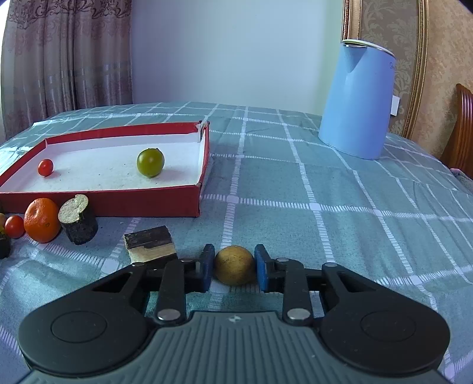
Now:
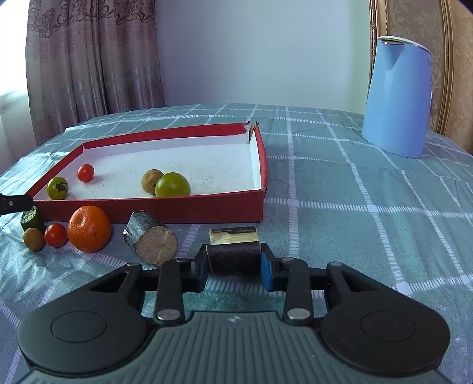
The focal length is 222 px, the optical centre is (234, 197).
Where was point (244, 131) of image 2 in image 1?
[196, 130]
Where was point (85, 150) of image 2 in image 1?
[47, 145]
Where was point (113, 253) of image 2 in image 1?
[63, 244]
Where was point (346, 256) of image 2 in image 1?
[279, 252]
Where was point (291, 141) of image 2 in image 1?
[242, 141]
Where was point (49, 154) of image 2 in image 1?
[16, 148]
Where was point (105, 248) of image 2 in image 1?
[56, 239]
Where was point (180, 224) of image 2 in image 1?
[122, 217]
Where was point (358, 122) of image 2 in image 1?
[317, 123]
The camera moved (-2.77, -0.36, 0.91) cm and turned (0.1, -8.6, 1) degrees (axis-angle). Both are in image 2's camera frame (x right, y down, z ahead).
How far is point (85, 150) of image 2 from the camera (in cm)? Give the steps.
Same point in image 1: (47, 145)
Lens distortion: too large to triangulate
Depth by eye ≈ 34.9 cm
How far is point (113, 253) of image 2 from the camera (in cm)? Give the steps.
Same point in image 1: (63, 244)
Lens distortion: too large to triangulate
Depth by eye ≈ 17.5 cm
